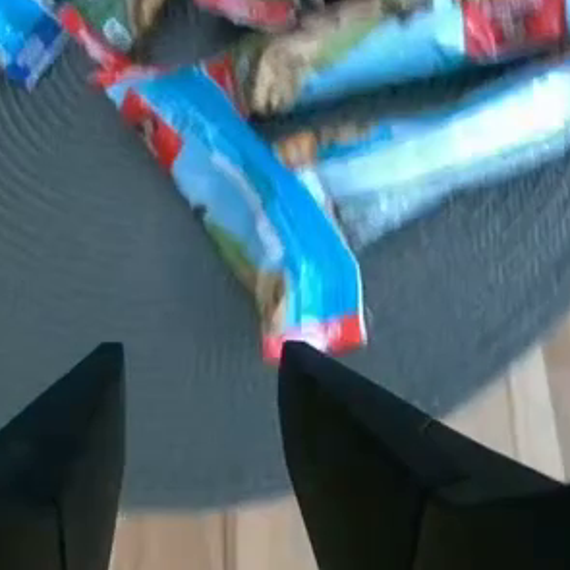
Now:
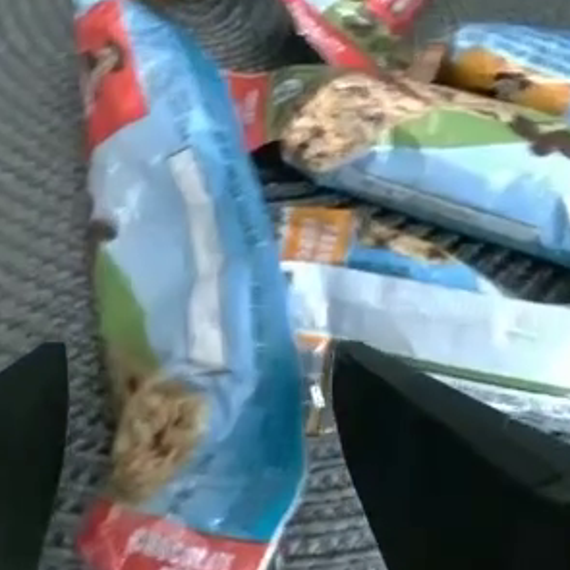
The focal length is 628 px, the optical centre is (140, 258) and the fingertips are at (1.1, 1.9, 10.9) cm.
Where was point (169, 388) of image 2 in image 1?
[268, 273]
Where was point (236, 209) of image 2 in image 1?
[252, 169]
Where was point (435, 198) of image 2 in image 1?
[360, 82]
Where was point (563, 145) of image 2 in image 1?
[420, 6]
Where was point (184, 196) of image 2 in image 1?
[225, 173]
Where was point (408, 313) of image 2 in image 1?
[360, 170]
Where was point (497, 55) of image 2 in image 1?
out of view
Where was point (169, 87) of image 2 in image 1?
[187, 121]
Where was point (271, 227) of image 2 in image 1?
[274, 159]
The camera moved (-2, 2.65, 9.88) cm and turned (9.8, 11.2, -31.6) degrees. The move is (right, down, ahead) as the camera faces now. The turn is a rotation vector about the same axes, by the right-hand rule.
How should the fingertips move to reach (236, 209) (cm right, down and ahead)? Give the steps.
Match in image 1: (252, 169)
Lens distortion: small
With the camera's turn undone = (252, 169) rotated by (-9.8, -11.2, 31.6) degrees = (134, 310)
Disparity in x = 134 - 236 = -102 px
Pixels from centre = 134 - 140 = -6 px
Depth = (focal length * move right - pixels from centre * move ahead) / disparity = (628 * (-2) - (-6) * 9.88) / (-102) = (-1256 - (-59.28)) / (-102) = -1196.72 / (-102) = 11.7 cm
Right of the camera = (x - centre x) * depth / focal length = (236 - 140) * 11.7 / 628 = 1.8 cm
Down from the camera = (y - centre y) * depth / focal length = (209 - 258) * 11.7 / 628 = -0.9 cm
From the fingertips = (right, down, depth) - fingertips = (1.8, -0.9, 11.7) - (1.1, 1.9, 10.9) = (0.7, -2.8, 0.8) cm
Would closing now pinch that exact spot? no
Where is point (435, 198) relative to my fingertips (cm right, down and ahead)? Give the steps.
Match in image 1: (360, 82)
Lens distortion: small
With the camera's turn undone = (360, 82) rotated by (-9.8, -11.2, 31.6) degrees = (259, 293)
Disparity in x = 259 - 435 = -176 px
Pixels from centre = 259 - 140 = 119 px
Depth = (focal length * move right - pixels from centre * move ahead) / disparity = (628 * (-2) - 119 * 9.88) / (-176) = (-1256 - 1175.72) / (-176) = -2431.72 / (-176) = 13.8 cm
Right of the camera = (x - centre x) * depth / focal length = (435 - 140) * 13.8 / 628 = 6.5 cm
Down from the camera = (y - centre y) * depth / focal length = (198 - 258) * 13.8 / 628 = -1.3 cm
From the fingertips = (right, down, depth) - fingertips = (6.5, -1.3, 13.8) - (1.1, 1.9, 10.9) = (5.4, -3.2, 2.9) cm
Would closing now pinch that exact spot? no
